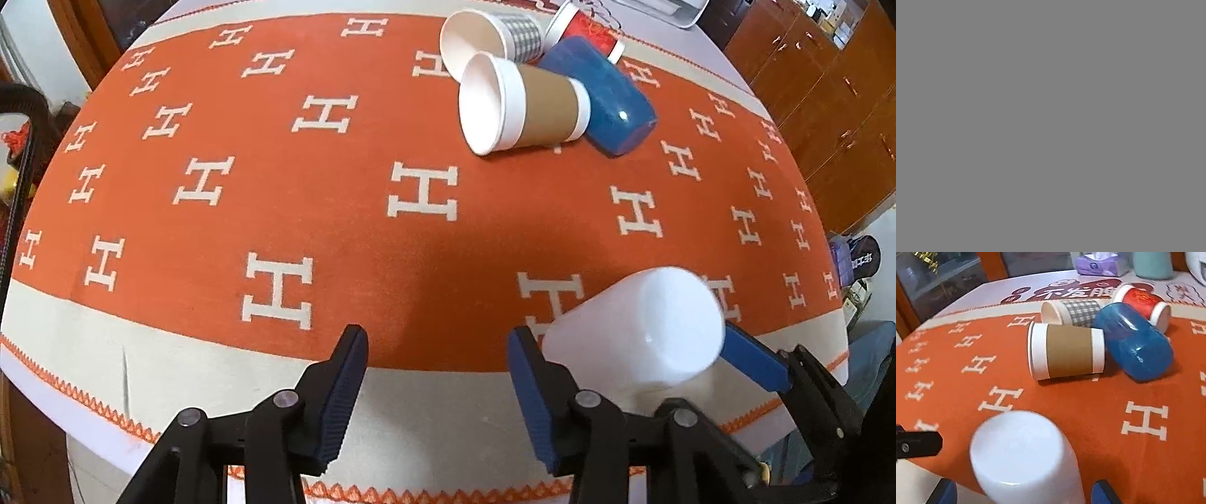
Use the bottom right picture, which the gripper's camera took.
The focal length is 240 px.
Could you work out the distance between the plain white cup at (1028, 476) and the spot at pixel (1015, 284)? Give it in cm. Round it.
77cm
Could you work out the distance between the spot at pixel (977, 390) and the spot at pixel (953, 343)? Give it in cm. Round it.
21cm
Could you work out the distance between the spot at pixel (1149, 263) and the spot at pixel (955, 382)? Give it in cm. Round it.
57cm
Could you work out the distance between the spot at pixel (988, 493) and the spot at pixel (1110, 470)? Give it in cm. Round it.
12cm
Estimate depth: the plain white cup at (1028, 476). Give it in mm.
99mm
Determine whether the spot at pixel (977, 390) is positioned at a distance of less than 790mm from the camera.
yes
